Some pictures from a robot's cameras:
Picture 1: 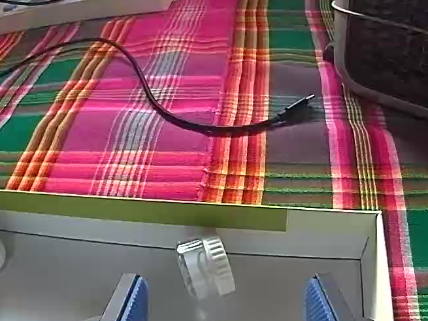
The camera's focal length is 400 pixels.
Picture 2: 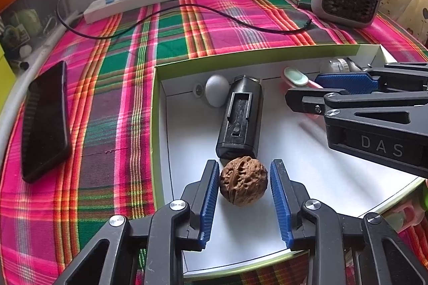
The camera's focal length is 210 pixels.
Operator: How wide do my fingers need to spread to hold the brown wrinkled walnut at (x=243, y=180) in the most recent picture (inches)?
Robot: 1.1
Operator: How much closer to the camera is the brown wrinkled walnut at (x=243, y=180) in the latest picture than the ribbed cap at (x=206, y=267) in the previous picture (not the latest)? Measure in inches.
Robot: 1.8
